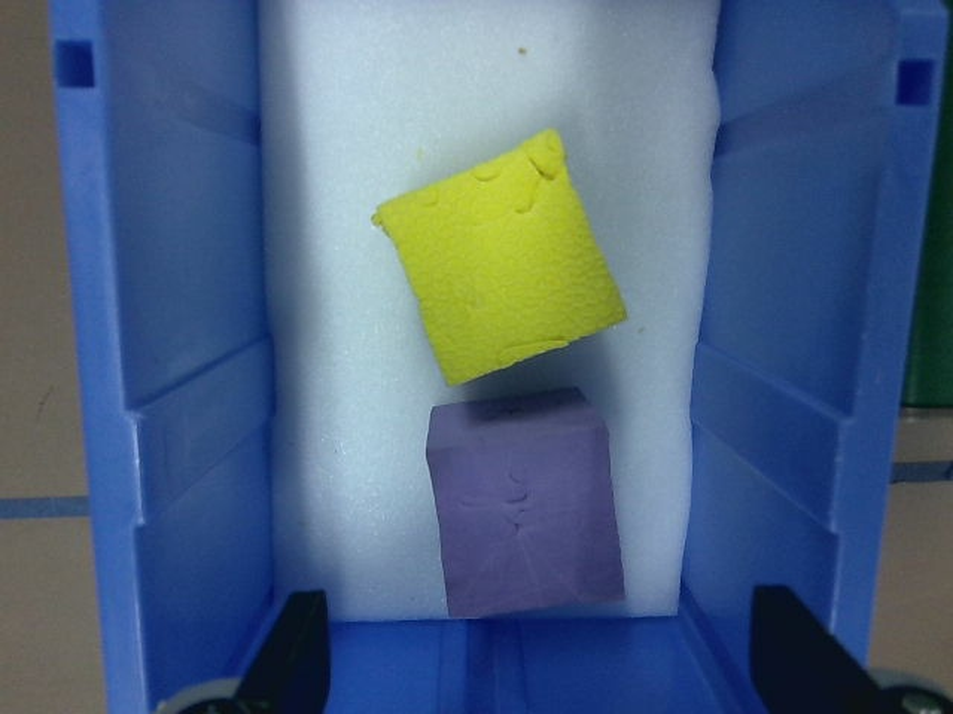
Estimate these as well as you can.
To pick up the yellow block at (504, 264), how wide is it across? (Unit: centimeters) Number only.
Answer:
5.5
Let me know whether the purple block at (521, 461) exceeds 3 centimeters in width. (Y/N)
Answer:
Y.
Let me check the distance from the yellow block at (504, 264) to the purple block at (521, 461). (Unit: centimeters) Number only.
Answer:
6.4
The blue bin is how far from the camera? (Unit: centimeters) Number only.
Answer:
18.6
